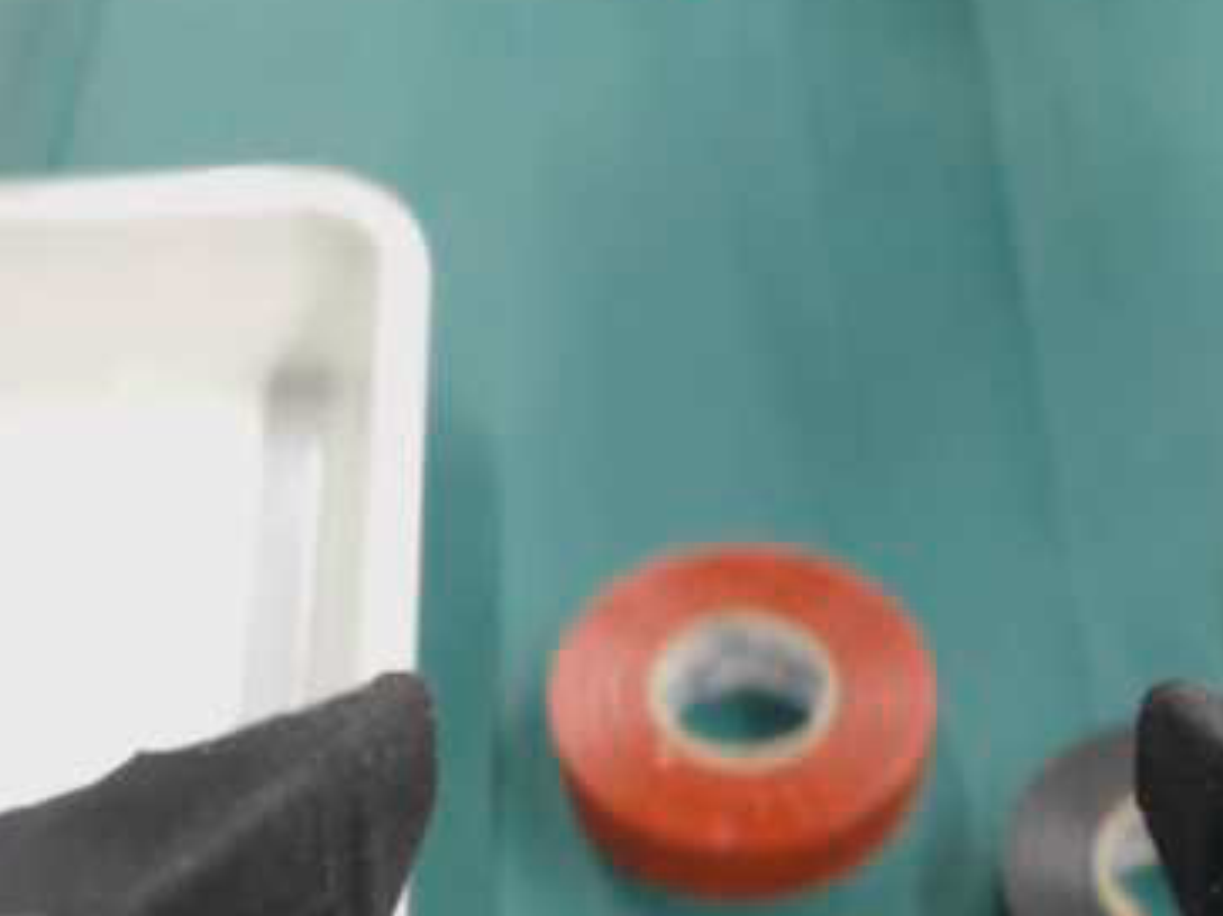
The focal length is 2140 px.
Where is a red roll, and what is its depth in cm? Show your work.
Position in the image: (628, 752)
Endpoints: (550, 722), (934, 722)
Span in pixels = 934 - 550 = 384 px
Physical span ~ 7.3 cm
Depth = focal length * physical span / span in pixels = 2140 * 7.3 / 384 = 40.7 cm
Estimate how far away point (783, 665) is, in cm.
42.8
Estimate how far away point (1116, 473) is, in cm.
47.7
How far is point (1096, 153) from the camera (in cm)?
54.8
